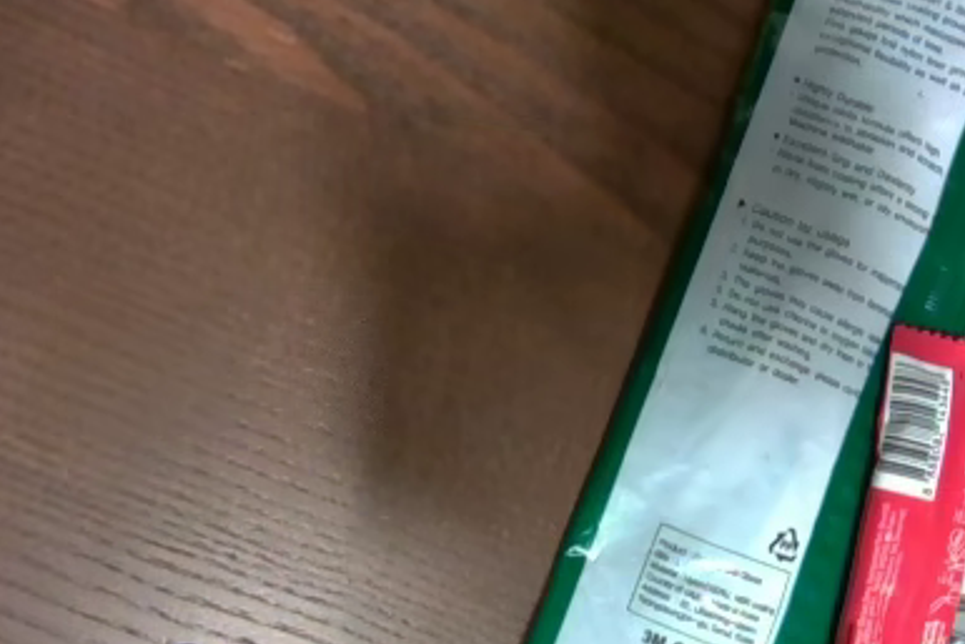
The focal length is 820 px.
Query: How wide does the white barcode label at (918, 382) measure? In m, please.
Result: 0.015m
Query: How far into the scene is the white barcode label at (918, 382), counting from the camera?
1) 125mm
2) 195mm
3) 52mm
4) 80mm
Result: 2
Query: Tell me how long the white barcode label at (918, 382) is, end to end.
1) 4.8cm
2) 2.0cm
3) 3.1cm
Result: 3
